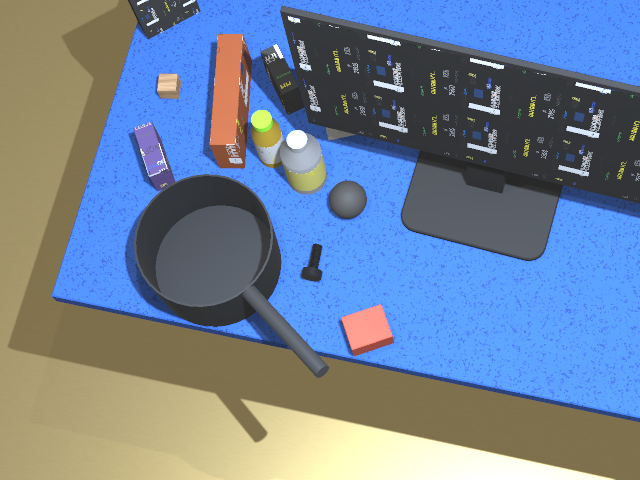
(1) What distance separates point [624, 430] from the camera?
A) 152 cm
B) 88 cm
C) 51 cm
D) 263 cm
Solution: D
(2) Pick the nearer of the block located at [169, 86] and the monitor located at [471, 126].
A) the block
B) the monitor
Solution: B
(3) Depth of the box located at [154, 155] from the viewer?
A) 188 cm
B) 381 cm
Solution: A
(4) What's the depth to point [114, 282]?
A) 189 cm
B) 115 cm
Solution: A
(5) What's the camera's distance to point [185, 215]?
A) 191 cm
B) 318 cm
C) 69 cm
D) 114 cm
Solution: A
(6) I'd like the distance from the camera to the bolt located at [313, 265].
A) 184 cm
B) 358 cm
Solution: A
